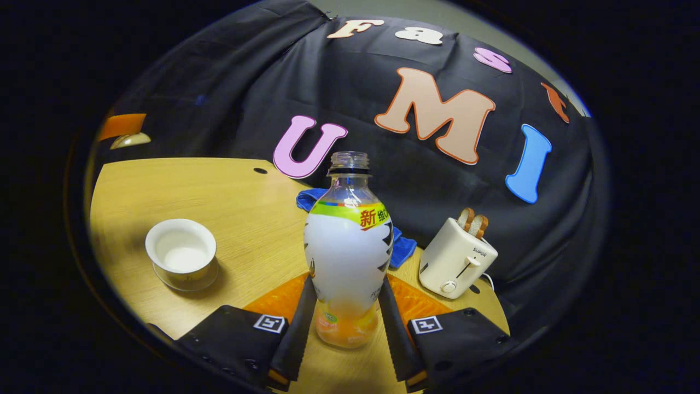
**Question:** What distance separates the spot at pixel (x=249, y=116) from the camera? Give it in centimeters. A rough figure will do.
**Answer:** Approximately 70 cm.

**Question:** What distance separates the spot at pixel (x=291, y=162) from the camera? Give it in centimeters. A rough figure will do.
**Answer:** Approximately 71 cm.

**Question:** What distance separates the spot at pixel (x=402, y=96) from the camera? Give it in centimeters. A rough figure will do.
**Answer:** Approximately 50 cm.

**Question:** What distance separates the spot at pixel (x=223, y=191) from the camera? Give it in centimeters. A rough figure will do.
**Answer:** Approximately 40 cm.

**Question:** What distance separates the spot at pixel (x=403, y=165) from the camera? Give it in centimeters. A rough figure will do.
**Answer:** Approximately 55 cm.

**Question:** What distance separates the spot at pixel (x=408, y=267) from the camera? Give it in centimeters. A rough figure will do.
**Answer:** Approximately 41 cm.

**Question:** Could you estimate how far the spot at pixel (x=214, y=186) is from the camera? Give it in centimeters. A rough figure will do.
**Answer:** Approximately 41 cm.

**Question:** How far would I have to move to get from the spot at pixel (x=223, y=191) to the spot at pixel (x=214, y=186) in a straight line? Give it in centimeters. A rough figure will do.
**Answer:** Approximately 5 cm.

